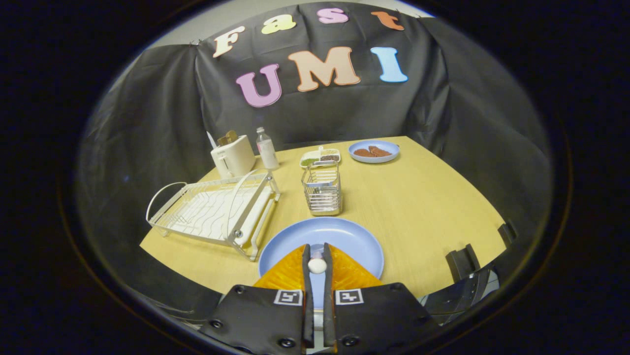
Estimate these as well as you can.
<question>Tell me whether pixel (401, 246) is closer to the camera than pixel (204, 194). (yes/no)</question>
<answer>yes</answer>
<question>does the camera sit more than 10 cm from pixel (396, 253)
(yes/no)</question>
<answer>yes</answer>
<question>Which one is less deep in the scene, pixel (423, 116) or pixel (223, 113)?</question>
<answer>pixel (423, 116)</answer>
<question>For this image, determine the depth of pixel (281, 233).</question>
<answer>approximately 30.2 cm</answer>
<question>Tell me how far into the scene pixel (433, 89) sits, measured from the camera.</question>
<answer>approximately 62.8 cm</answer>
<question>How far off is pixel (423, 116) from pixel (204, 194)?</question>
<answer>approximately 126.2 cm</answer>
